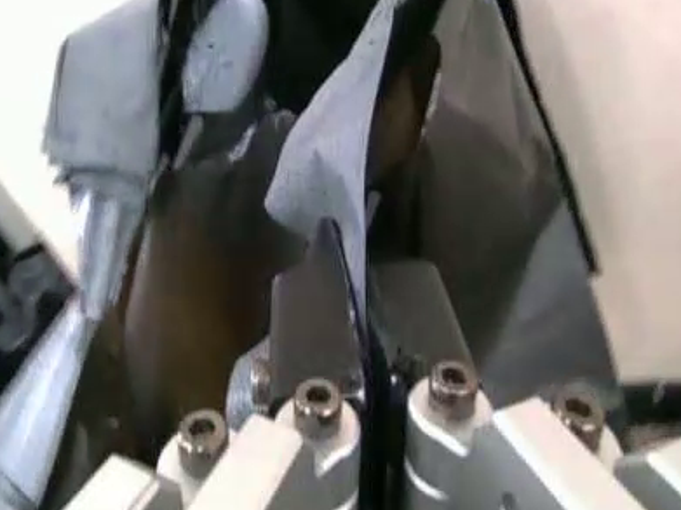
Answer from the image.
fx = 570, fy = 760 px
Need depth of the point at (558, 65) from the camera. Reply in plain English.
Measured from the camera, the point at (558, 65) is 18.4 inches away.
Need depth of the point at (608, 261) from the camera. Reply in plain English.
Measured from the camera, the point at (608, 261) is 22.0 inches away.
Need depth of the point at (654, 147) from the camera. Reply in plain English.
Measured from the camera, the point at (654, 147) is 19.1 inches away.
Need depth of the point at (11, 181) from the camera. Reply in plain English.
Measured from the camera, the point at (11, 181) is 30.9 inches away.
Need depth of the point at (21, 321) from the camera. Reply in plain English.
Measured from the camera, the point at (21, 321) is 40.5 inches away.
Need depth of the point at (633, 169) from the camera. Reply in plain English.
Measured from the camera, the point at (633, 169) is 19.7 inches away.
